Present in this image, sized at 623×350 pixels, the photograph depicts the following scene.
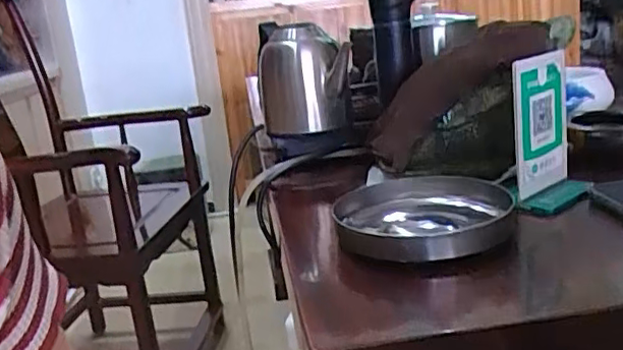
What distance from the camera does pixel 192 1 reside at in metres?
2.350

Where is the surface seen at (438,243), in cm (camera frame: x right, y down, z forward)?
(11.3, 6.1, 56.0)

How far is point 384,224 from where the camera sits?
2.212 ft

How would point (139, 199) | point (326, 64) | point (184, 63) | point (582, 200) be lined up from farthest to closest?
point (184, 63)
point (139, 199)
point (326, 64)
point (582, 200)

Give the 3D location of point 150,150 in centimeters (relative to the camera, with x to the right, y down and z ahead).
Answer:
(-60.3, -9.3, 233.7)

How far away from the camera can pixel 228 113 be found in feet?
8.338

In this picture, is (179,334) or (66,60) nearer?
(179,334)

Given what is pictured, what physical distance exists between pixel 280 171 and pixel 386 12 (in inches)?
11.13

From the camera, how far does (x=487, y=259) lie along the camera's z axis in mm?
557

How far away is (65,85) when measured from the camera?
2279 millimetres

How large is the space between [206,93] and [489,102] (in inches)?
68.61

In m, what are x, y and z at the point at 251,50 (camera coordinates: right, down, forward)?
(-0.215, -0.451, 2.263)

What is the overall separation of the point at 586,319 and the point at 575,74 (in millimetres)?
728

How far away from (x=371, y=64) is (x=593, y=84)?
38.1 centimetres

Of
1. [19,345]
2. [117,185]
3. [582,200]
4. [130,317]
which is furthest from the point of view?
[130,317]

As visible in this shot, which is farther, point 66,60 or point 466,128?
point 66,60

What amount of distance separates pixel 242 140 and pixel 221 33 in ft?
1.389

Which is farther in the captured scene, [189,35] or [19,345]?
[189,35]

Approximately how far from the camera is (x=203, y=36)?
2376 millimetres

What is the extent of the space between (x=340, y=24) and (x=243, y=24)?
1.139 feet

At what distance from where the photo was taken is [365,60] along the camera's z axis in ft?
3.917

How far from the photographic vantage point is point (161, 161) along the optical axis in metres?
2.354

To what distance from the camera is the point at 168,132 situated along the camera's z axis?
223.4 cm
